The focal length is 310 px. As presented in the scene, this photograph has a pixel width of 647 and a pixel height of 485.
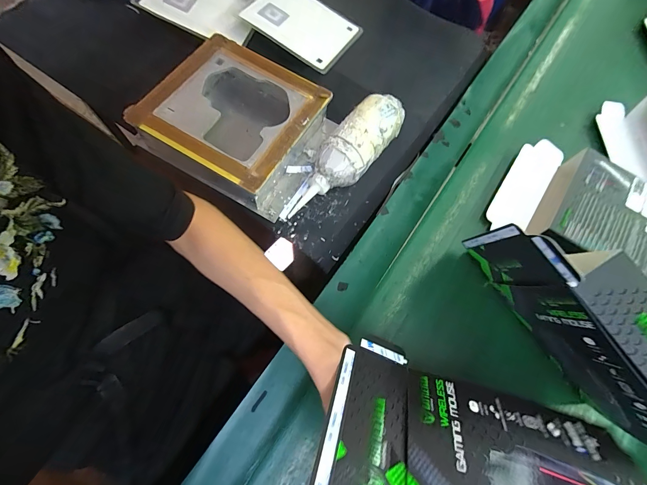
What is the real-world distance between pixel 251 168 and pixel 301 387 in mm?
277

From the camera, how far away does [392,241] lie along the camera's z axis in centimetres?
43.7

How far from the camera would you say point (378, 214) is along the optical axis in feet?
1.460

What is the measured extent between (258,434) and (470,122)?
0.543m

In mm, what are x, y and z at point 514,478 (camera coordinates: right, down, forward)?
(141, 174, 230)

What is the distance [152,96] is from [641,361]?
599mm

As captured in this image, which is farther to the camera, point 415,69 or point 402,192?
point 415,69

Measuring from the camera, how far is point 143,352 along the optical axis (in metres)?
0.446

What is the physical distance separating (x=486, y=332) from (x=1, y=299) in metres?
0.515

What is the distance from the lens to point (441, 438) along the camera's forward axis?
0.250m

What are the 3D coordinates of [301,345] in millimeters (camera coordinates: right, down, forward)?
(-21, 99, 301)

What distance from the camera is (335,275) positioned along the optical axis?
41.3 cm

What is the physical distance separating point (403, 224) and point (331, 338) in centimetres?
20.8

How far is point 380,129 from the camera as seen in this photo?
0.443m

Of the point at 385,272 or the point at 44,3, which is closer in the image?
the point at 385,272

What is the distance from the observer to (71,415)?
37.3cm

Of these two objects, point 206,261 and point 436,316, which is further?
point 436,316

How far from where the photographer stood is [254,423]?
1.149ft

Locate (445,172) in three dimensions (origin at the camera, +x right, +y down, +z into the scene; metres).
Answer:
(0.183, -0.106, 0.471)

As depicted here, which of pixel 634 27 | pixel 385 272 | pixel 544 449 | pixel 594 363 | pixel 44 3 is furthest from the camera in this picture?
pixel 634 27

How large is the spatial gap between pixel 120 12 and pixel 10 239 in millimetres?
526

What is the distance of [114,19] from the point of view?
54.6cm

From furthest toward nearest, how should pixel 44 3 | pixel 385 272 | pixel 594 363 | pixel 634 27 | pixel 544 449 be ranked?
pixel 634 27 > pixel 44 3 > pixel 385 272 > pixel 594 363 > pixel 544 449
